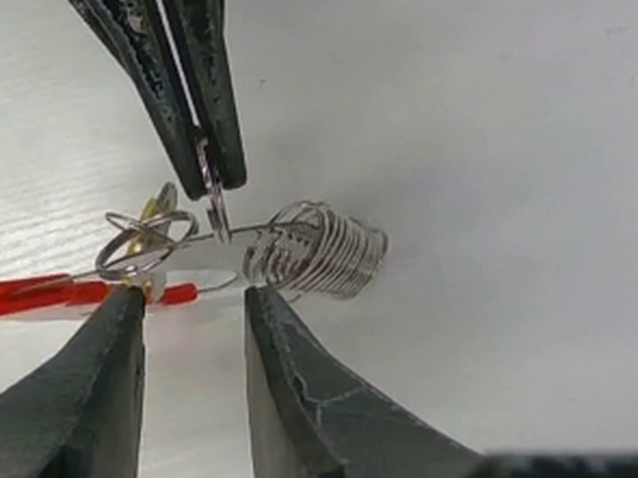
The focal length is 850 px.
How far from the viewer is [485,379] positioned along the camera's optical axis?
298 millimetres

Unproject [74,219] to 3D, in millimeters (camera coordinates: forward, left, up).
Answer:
(301, 90, 7)

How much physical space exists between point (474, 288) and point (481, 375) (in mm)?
30

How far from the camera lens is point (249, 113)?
0.314 metres

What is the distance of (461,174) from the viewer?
31.3 cm

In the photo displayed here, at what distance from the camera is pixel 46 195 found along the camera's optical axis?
0.303 metres

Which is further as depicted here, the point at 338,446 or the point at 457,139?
the point at 457,139

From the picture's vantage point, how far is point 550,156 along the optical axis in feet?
1.039

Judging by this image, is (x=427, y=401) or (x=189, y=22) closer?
(x=189, y=22)

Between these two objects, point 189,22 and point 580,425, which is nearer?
point 189,22

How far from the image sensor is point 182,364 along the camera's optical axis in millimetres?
293

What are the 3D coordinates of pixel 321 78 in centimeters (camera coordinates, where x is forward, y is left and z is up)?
(31.8, 0.0, 6.0)

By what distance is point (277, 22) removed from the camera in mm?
322

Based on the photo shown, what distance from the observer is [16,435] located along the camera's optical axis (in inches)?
3.09

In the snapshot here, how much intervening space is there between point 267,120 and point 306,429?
0.238 m

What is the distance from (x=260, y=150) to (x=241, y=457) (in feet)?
0.358

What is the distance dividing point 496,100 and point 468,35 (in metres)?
0.028
